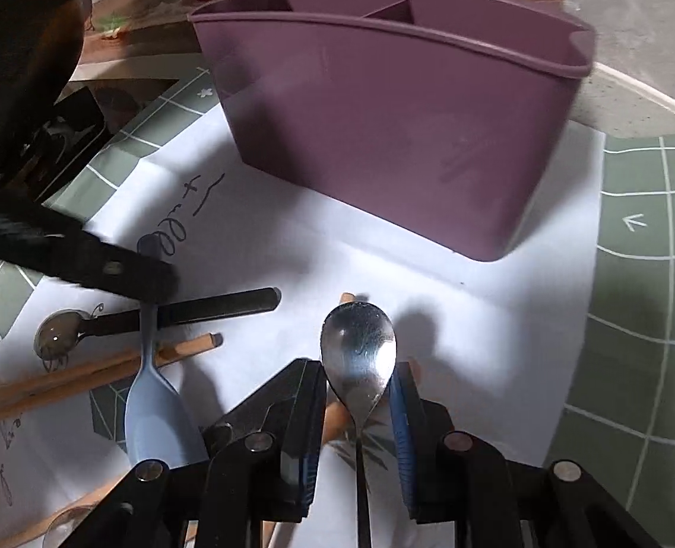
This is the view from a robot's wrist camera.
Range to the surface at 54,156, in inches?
11.1

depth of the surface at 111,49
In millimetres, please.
452

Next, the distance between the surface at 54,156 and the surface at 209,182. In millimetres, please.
233

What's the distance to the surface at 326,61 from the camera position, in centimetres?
12.6

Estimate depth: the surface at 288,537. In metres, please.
0.113

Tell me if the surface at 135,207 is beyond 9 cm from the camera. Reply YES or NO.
YES

